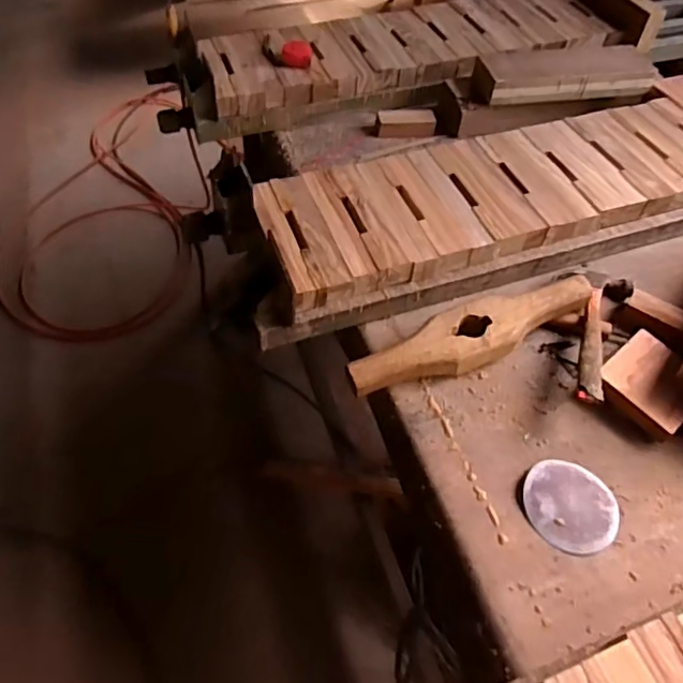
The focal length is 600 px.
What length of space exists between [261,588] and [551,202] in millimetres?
1058

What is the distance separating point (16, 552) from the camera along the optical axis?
1.392 metres

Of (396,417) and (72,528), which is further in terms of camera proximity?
(72,528)

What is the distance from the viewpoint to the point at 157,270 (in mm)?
1884

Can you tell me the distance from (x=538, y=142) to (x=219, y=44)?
26.77 inches

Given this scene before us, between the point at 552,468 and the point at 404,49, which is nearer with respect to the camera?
the point at 552,468

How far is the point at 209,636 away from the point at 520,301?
1.024 metres

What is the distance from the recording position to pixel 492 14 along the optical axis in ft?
4.424

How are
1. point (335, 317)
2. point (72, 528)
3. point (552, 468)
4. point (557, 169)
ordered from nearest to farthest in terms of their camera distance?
point (552, 468), point (335, 317), point (557, 169), point (72, 528)

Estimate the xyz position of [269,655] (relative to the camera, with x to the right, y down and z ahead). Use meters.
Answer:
(-0.159, 0.680, 1.377)

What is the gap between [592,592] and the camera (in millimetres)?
745

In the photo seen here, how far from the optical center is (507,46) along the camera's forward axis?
4.090 feet

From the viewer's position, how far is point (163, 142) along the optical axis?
6.980ft

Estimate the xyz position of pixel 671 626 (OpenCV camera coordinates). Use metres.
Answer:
(0.328, 0.280, 0.638)

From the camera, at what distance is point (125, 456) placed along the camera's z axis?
4.946 ft

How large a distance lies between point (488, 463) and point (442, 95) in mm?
781

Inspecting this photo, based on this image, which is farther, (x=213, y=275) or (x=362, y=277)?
(x=213, y=275)

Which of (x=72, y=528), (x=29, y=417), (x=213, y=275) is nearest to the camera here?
(x=72, y=528)

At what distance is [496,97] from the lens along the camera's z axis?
113.6 centimetres

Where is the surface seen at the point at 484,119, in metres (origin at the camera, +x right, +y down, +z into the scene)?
(0.290, -0.453, 1.191)

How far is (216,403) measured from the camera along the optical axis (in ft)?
5.201

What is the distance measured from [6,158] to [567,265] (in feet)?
6.441

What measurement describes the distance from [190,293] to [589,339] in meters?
1.284
